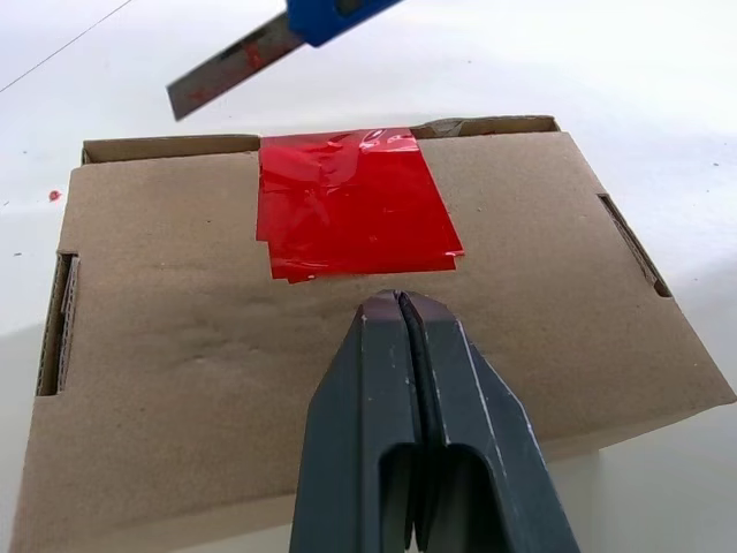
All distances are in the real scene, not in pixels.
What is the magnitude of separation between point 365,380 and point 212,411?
41 mm

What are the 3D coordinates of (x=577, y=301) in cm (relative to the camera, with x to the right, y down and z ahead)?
(5.2, 0.6, 11.1)

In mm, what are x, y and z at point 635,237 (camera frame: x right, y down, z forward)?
(73, -11, 122)

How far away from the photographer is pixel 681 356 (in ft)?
0.34

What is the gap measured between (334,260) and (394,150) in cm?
4.5

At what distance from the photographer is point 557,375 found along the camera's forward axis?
101mm

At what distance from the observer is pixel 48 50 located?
0.871 ft

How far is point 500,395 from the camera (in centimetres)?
6.4

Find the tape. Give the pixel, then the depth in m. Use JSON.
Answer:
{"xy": [351, 203], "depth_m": 0.122}

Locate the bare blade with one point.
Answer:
(232,72)

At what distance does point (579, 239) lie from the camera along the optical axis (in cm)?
12.1

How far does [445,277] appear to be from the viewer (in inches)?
4.39

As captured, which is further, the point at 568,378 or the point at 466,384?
the point at 568,378

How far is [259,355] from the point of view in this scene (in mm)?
97

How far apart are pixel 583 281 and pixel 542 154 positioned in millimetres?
46

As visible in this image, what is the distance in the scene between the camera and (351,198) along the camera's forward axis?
12.3cm

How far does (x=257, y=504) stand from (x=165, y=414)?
2.6cm

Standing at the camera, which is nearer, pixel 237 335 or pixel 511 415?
pixel 511 415

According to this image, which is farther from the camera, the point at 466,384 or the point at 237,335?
the point at 237,335
